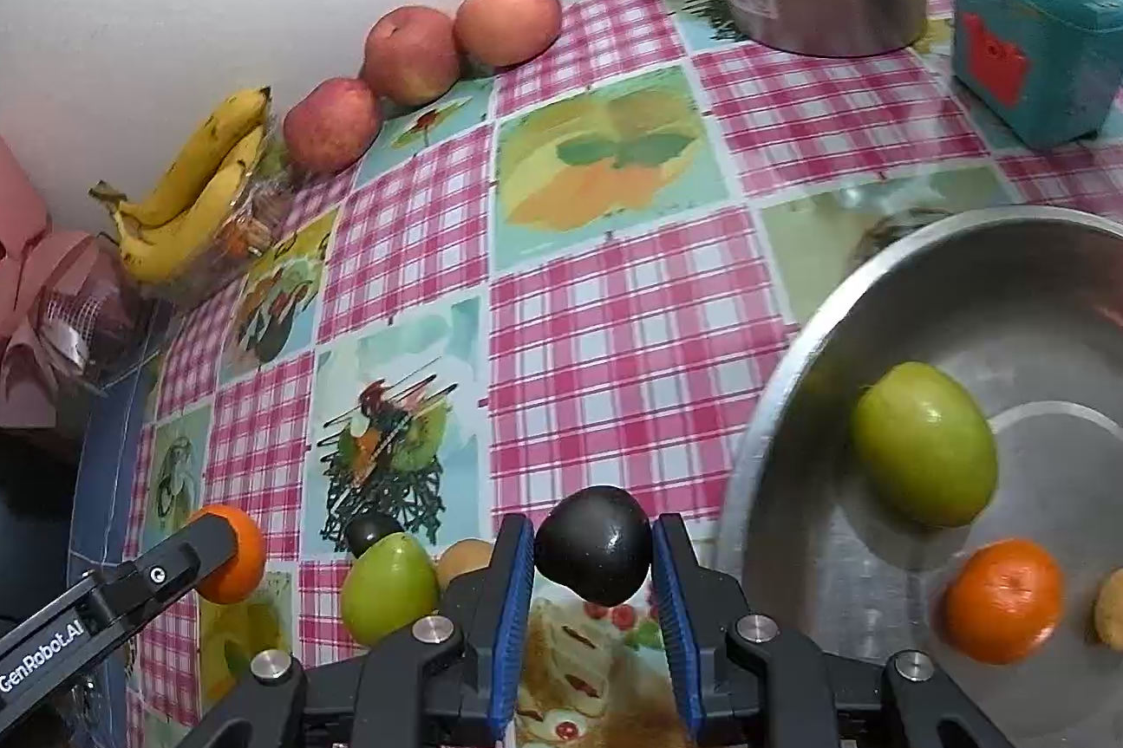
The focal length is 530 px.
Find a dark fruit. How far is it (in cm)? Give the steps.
Location: (596, 538)
Endpoints: (571, 589), (626, 493)
Size in the image = √((626 − 571)² + (589 − 493)²) = 111 px
Physical size ≈ 2.6 cm
Distance = focal length × physical size / size in the image = 530 × 2.6 / 111 = 12.4 cm
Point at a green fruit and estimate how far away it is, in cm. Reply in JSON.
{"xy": [923, 440], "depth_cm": 12.2}
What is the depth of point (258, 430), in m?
0.291
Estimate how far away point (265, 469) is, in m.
0.276
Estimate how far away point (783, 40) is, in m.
0.230
